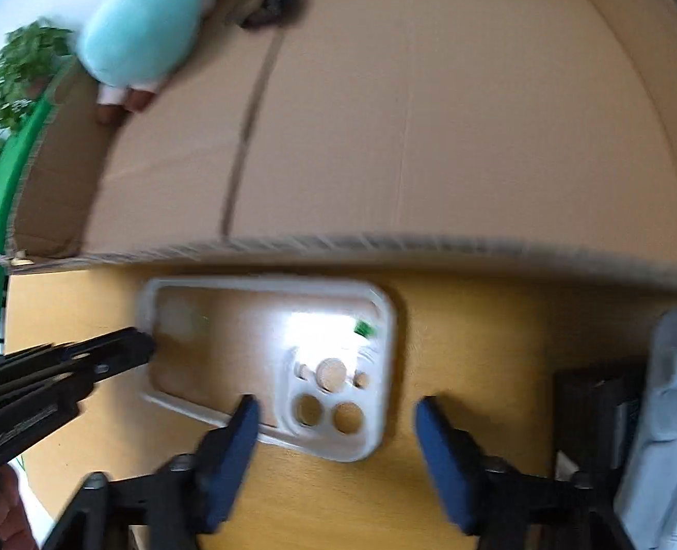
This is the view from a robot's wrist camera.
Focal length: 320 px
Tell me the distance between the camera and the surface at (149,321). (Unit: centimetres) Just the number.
17.0
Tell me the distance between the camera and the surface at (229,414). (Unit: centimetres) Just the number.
14.2
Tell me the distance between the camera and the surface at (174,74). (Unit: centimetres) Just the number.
21.0
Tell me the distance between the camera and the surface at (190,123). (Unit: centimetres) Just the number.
18.5
